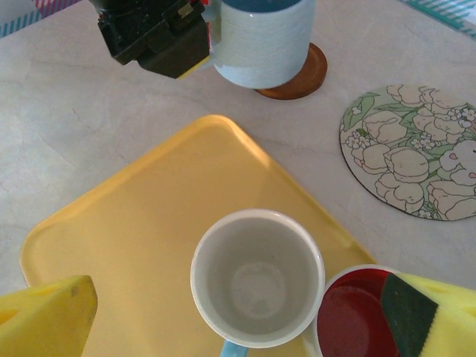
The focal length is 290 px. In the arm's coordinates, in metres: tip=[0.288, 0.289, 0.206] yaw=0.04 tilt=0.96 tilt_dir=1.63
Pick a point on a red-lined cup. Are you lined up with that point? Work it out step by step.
Red-lined cup: at (349, 320)
Where the gripper would land if lowered vertically: (246, 321)
Gap right in the picture ≈ 0.089 m
Gap up in the picture ≈ 0.000 m
Picture right, in the arm's axes = (cos(yaw), sin(yaw)) = (cos(0.04), sin(0.04)) = (0.999, 0.040)
Picture up, in the arm's axes = (-sin(yaw), cos(yaw)) = (-0.040, 0.999)
Move = gap right × picture right + gap up × picture up = 0.089 × (0.999, 0.040) + 0.000 × (-0.040, 0.999) = (0.089, 0.004) m
New position = tip + move = (0.288, 0.289) + (0.089, 0.004) = (0.377, 0.293) m
Length of the move = √(0.089² + 0.004²) = 0.089 m
Lined up (within 0.02 m)? 0.089 ≥ 0.02, so no
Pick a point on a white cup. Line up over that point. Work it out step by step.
White cup: at (256, 279)
Where the gripper would land if lowered vertically: (246, 321)
Gap right in the picture ≈ 0.011 m
Gap up in the picture ≈ 0.036 m
Picture right, in the arm's axes = (cos(yaw), sin(yaw)) = (cos(0.04), sin(0.04)) = (0.999, 0.040)
Picture up, in the arm's axes = (-sin(yaw), cos(yaw)) = (-0.040, 0.999)
Move = gap right × picture right + gap up × picture up = 0.011 × (0.999, 0.040) + 0.036 × (-0.040, 0.999) = (0.010, 0.036) m
New position = tip + move = (0.288, 0.289) + (0.010, 0.036) = (0.298, 0.325) m
Length of the move = √(0.010² + 0.036²) = 0.037 m
Lined up before moving (within 0.02 m)? 0.037 ≥ 0.02, so no
